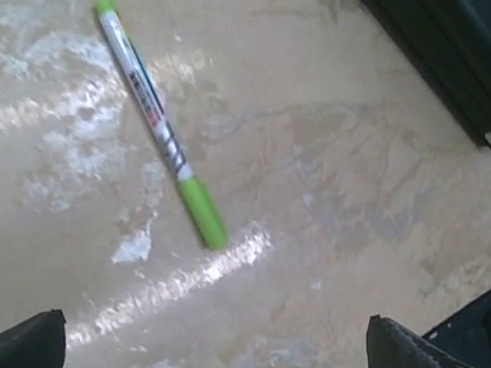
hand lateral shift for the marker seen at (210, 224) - left by 0.01 metres
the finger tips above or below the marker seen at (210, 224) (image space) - below
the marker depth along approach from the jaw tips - 0.12 metres
